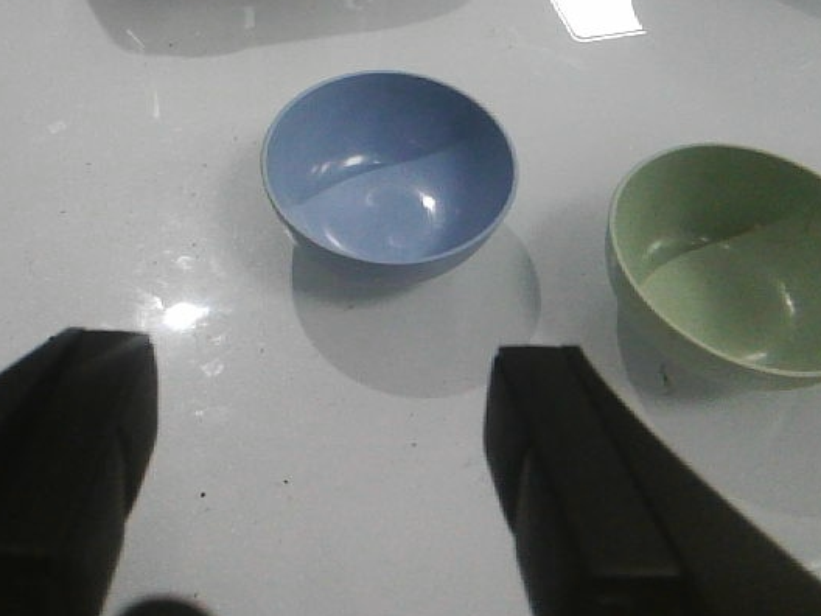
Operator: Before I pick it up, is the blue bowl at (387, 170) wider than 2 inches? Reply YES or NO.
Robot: YES.
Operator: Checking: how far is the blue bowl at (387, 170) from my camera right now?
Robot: Looks like 18.0 inches.
